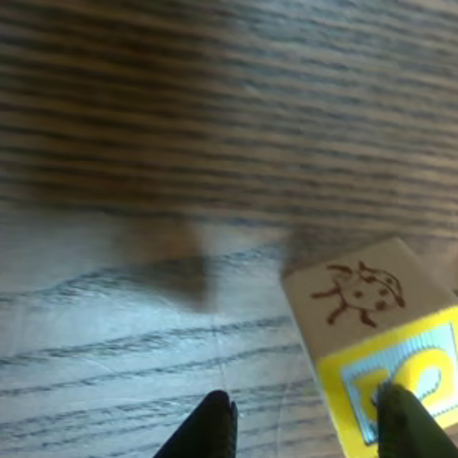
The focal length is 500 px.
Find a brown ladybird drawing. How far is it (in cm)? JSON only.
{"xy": [366, 288], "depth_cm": 10.1}
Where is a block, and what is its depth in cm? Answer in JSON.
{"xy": [383, 322], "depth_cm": 9.1}
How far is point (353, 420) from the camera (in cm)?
9.2
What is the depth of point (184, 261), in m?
0.10
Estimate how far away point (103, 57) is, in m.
0.09
